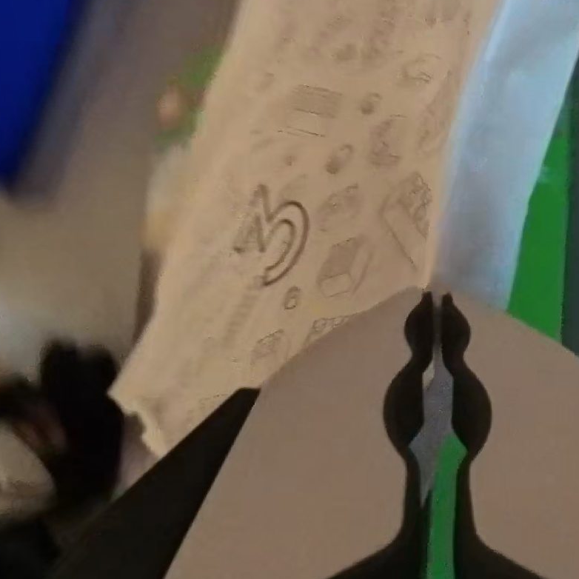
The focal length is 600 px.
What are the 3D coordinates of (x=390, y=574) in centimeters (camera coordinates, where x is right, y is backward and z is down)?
(1.2, -6.7, 3.3)

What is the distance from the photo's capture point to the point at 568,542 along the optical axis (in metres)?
0.063

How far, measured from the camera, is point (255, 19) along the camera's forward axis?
0.832 ft

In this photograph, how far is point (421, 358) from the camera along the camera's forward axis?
122 mm

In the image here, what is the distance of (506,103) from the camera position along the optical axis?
5.02 inches

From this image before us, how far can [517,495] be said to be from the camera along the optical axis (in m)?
0.070

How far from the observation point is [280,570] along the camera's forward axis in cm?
6.8

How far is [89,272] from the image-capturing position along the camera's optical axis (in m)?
0.595

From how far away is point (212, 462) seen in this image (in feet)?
0.283

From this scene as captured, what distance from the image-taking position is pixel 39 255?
0.689m
